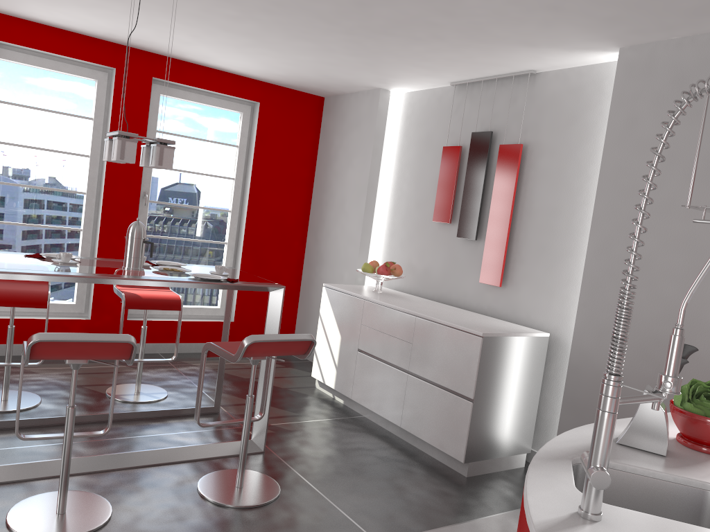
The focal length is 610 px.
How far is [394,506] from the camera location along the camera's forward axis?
3166 millimetres

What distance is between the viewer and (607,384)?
1276 millimetres

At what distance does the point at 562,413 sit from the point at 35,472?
9.38 feet

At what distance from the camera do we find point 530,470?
1527 millimetres

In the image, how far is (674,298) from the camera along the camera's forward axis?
314cm

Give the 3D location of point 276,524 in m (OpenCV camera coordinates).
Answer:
(-0.36, 1.19, 2.84)

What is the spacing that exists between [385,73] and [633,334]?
274 centimetres

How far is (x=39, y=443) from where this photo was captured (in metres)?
3.35

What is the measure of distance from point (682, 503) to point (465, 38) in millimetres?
2885

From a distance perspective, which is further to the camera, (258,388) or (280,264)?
(280,264)

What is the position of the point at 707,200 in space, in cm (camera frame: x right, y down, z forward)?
(174, -32, 304)

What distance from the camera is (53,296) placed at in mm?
5132

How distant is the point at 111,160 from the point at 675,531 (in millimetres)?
3003

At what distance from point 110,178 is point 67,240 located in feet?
2.06

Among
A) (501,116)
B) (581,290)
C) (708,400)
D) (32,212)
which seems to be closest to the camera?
(708,400)

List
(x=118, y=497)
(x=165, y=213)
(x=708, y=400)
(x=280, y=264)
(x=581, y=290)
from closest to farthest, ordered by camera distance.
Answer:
(x=708, y=400), (x=118, y=497), (x=581, y=290), (x=165, y=213), (x=280, y=264)

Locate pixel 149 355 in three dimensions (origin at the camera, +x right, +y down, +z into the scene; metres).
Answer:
(-1.82, 0.79, 5.44)

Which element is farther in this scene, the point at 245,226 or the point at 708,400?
the point at 245,226

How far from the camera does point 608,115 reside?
3762mm

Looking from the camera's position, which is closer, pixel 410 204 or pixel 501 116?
pixel 501 116

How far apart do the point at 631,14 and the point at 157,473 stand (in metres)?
3.31

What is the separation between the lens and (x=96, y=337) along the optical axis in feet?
7.94

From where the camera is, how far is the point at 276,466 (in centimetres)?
347
